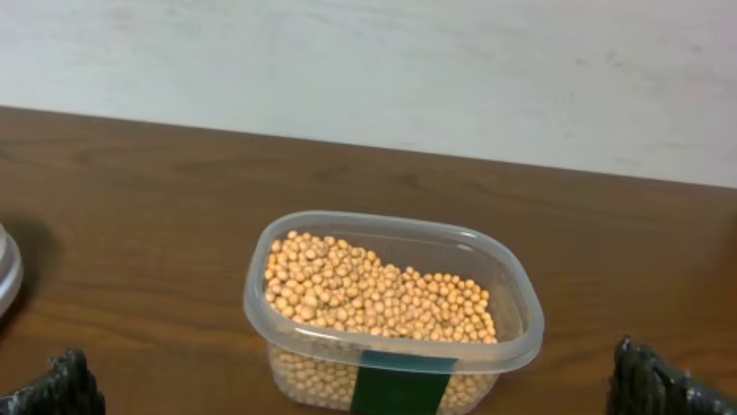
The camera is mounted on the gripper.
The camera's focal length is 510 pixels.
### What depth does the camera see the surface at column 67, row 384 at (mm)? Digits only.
82

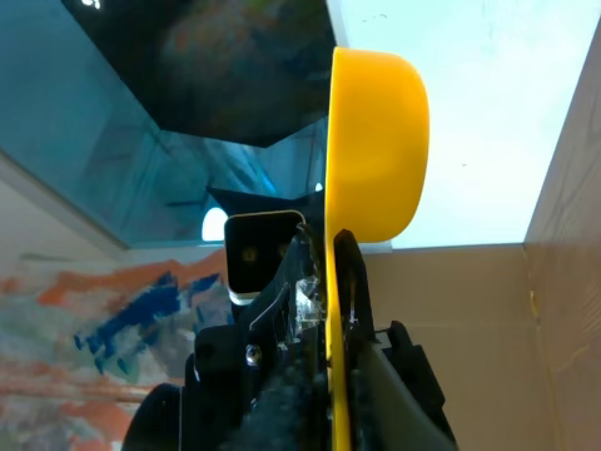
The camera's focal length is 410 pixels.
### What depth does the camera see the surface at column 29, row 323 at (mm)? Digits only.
1350

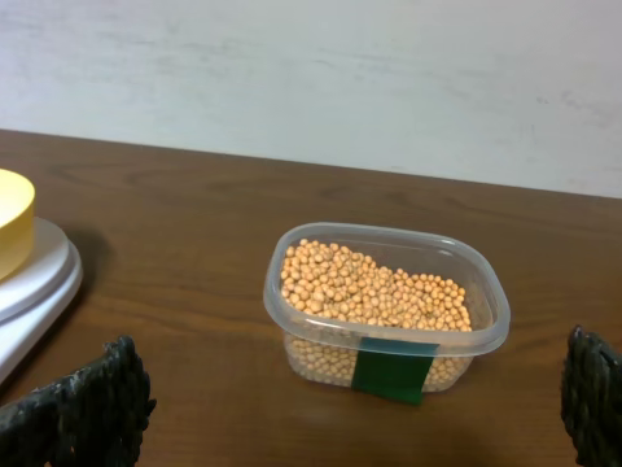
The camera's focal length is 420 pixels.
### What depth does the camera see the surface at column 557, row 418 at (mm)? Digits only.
276

